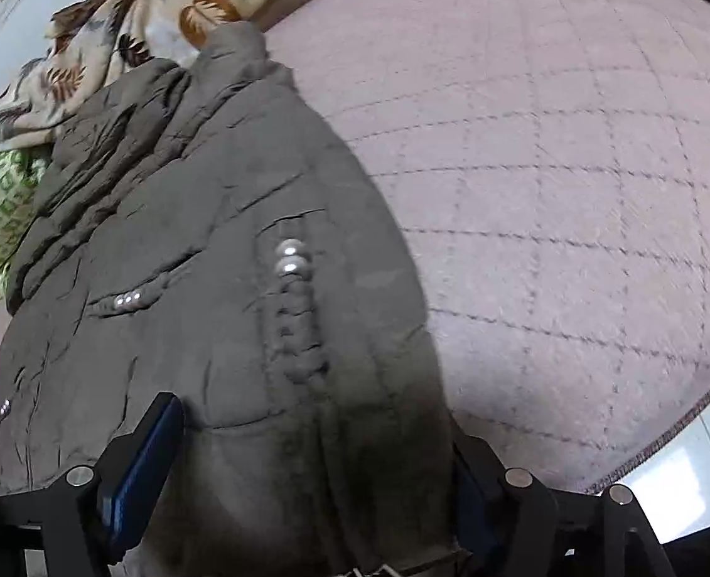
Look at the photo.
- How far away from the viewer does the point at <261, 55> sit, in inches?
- About 13 inches.
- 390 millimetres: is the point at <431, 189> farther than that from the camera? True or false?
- False.
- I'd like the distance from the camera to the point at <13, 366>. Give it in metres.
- About 0.28 metres.
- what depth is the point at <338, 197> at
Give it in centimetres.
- About 15 centimetres.
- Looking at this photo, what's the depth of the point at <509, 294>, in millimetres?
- About 128 millimetres.
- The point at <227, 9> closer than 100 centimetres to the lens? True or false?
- True.
